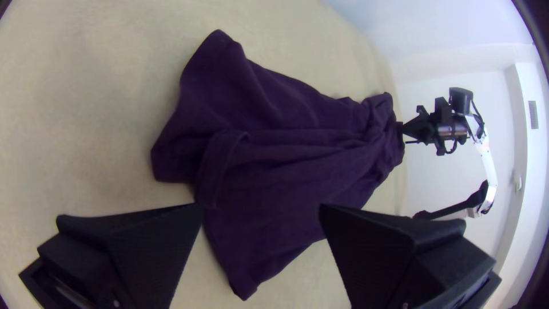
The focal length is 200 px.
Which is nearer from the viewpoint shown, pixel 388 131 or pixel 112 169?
pixel 112 169

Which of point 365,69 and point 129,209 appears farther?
point 365,69

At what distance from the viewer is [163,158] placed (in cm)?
13.4

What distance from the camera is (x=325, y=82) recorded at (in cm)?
28.8

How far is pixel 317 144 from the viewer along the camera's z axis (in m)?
0.224

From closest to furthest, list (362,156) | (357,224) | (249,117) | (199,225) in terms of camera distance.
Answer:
(357,224) → (199,225) → (249,117) → (362,156)

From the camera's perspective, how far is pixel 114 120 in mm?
114

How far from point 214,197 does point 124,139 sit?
82mm

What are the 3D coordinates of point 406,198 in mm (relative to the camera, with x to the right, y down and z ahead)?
(701, 195, 747)

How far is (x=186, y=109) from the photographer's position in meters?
0.137

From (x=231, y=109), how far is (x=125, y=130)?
3.53 inches

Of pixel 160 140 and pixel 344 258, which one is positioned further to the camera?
pixel 160 140

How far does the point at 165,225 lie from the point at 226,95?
12.3 centimetres

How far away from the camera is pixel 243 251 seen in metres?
0.173

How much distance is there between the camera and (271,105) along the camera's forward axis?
183mm

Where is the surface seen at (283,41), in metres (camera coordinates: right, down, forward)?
(0.031, -0.157, 0.231)

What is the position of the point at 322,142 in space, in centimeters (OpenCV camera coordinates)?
(7.4, -1.9, 23.0)

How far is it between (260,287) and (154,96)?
0.218m

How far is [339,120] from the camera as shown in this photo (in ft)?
0.883

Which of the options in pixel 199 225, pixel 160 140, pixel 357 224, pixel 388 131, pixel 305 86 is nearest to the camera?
pixel 357 224

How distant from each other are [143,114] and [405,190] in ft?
3.238

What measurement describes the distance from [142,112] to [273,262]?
190mm

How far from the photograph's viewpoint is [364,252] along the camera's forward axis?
0.063 m
